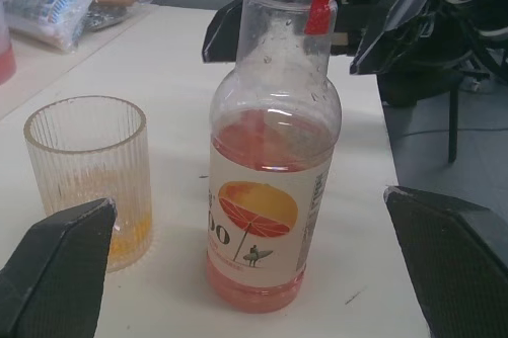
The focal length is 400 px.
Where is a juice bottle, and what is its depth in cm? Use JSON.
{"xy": [277, 106], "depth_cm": 17.3}
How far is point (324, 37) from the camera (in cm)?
16.3
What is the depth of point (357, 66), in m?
0.183
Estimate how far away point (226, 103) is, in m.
0.181
